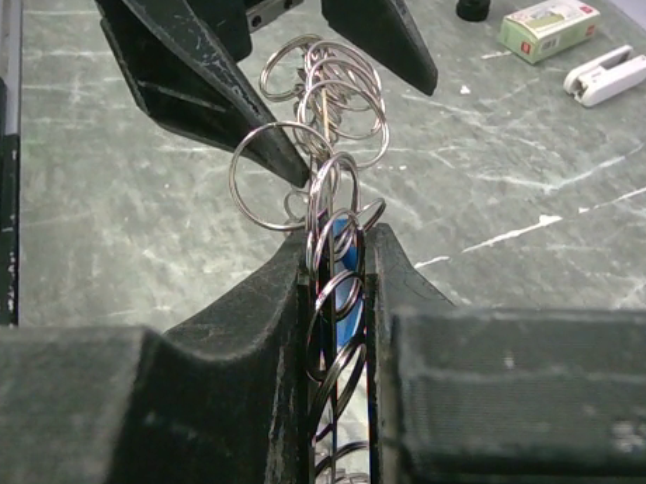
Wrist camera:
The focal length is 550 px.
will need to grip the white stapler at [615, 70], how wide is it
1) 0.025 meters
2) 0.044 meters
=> 2
